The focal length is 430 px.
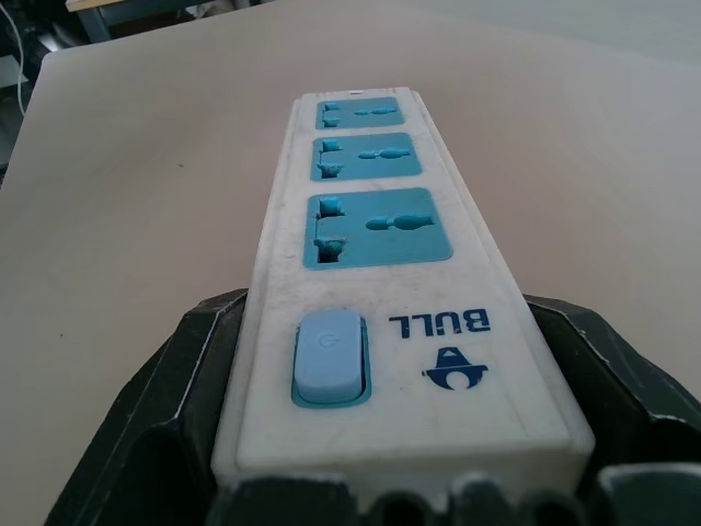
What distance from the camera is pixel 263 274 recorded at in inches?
3.66

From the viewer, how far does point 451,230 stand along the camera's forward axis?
0.330 feet

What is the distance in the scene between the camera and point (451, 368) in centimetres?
7.0

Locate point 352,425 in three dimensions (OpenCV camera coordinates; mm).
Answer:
(1, 24, 64)

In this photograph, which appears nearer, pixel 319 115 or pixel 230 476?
pixel 230 476

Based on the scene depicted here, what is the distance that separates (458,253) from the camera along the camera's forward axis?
9.3 centimetres

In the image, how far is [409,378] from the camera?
0.229 ft

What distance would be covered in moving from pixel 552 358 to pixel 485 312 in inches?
0.53

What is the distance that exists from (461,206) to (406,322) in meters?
0.04

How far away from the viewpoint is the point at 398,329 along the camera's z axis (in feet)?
0.26

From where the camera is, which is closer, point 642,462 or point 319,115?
point 642,462

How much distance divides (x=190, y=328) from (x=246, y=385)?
1.4 centimetres

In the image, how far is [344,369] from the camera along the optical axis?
68mm

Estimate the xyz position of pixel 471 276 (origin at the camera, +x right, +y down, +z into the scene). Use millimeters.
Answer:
(25, 3, 87)

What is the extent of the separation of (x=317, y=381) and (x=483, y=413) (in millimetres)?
26

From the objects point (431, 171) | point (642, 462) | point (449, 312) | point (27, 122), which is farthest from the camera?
point (27, 122)

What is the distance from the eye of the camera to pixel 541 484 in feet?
0.21

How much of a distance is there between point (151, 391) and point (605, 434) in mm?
67

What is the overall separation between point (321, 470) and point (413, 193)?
0.247 ft

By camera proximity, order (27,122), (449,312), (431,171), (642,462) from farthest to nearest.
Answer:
(27,122), (431,171), (449,312), (642,462)

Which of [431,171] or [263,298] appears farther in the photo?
[431,171]

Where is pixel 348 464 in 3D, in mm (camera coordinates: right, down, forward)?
(1, 29, 61)

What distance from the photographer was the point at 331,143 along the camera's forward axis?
14.4 cm
